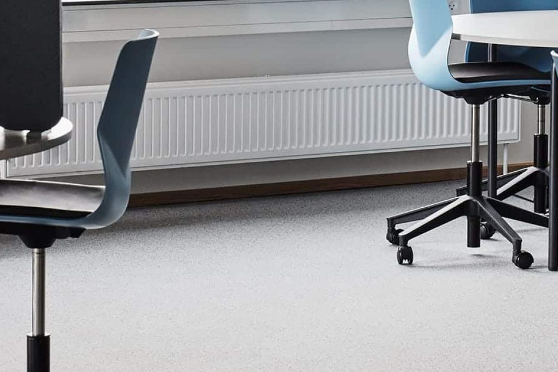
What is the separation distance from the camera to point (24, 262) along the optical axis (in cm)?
640

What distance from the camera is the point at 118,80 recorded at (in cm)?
351

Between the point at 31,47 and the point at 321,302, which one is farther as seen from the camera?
the point at 321,302

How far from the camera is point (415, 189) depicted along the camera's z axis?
830 centimetres

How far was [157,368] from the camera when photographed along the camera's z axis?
4791mm

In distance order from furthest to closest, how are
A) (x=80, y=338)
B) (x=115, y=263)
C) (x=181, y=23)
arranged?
(x=181, y=23)
(x=115, y=263)
(x=80, y=338)

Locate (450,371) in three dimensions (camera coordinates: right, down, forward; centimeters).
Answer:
(45, 48, 475)

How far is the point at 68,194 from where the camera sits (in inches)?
155

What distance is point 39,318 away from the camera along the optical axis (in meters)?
3.73

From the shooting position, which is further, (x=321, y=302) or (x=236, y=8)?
(x=236, y=8)

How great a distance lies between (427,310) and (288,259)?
1018 millimetres

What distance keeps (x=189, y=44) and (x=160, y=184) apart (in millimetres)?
632

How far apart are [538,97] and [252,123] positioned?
4.93ft

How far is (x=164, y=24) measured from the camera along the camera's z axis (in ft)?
24.6

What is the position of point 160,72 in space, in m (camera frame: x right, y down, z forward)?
(-0.50, -0.48, 7.73)

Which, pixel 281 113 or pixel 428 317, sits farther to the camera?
pixel 281 113

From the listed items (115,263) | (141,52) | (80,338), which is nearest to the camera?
(141,52)

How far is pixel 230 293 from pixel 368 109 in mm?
2411

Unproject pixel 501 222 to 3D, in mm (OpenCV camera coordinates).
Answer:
(789, 128, 6474)

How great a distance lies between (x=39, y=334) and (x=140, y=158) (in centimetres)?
380

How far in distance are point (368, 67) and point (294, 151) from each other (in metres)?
0.61

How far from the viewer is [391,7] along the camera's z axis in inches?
319

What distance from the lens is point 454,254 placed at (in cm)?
656
